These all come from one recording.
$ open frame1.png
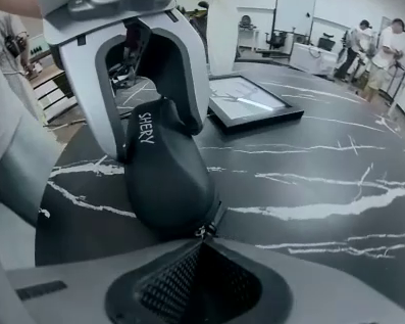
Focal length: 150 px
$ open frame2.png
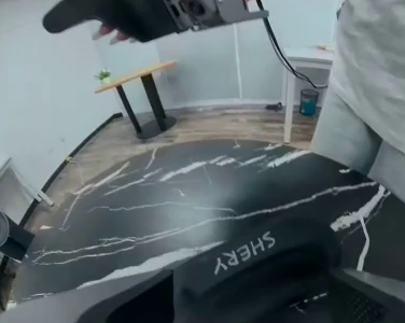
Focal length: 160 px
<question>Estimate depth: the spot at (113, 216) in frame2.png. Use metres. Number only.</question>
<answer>0.246</answer>
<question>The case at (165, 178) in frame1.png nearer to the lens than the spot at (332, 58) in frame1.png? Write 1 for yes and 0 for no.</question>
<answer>1</answer>
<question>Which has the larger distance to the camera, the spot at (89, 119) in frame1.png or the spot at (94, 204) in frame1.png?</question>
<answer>spot at (94, 204) in frame1.png</answer>
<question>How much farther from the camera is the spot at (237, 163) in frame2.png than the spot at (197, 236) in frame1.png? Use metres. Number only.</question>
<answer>0.151</answer>
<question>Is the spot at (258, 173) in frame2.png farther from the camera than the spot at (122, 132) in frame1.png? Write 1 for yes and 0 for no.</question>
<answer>1</answer>
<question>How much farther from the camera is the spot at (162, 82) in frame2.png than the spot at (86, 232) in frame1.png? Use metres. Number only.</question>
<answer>2.223</answer>
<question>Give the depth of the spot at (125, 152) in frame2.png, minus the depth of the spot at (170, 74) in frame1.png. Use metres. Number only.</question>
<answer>1.824</answer>
